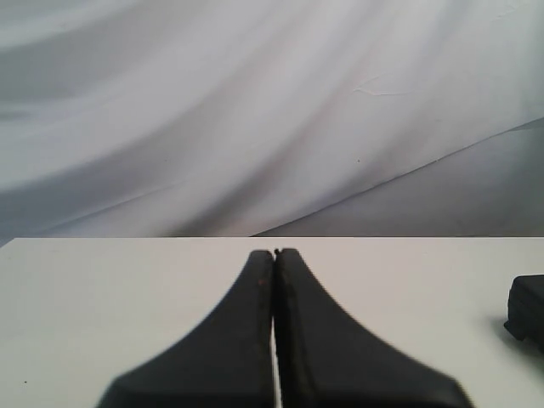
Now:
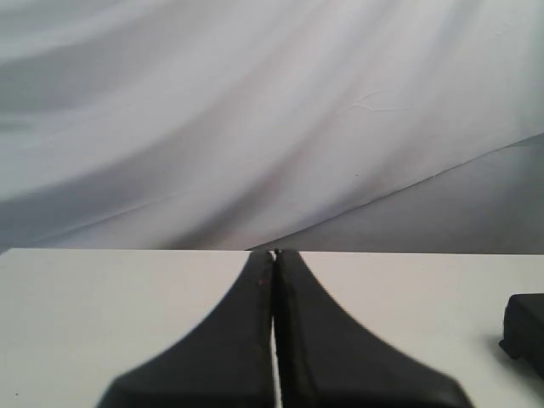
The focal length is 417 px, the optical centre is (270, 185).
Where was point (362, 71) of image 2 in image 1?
[363, 55]
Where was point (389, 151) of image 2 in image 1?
[391, 136]
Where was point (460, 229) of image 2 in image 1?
[463, 214]
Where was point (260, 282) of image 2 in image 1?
on the gripper
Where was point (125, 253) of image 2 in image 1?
[128, 242]
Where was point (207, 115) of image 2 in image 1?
[207, 101]
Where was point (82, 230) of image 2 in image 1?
[85, 220]
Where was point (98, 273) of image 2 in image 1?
[101, 261]
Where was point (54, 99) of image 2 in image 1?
[53, 87]
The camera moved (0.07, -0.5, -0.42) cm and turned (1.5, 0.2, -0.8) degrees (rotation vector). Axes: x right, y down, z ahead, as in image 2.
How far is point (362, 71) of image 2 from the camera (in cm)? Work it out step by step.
Same point in image 1: (363, 55)
Lens distortion: small
With the camera's turn undone = (363, 55) rotated by (-1.5, -0.2, 0.8) degrees = (362, 68)
Parallax in y = 68 − 71 = -3 px, too small to triangulate
Estimated depth ≈ 83.3 cm
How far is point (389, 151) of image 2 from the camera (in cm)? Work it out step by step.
Same point in image 1: (391, 136)
Lens distortion: small
With the camera's turn undone = (391, 136) rotated by (-1.5, -0.2, 0.8) degrees = (390, 149)
Parallax in y = 149 − 151 = -2 px, too small to triangulate
Estimated depth ≈ 89.5 cm
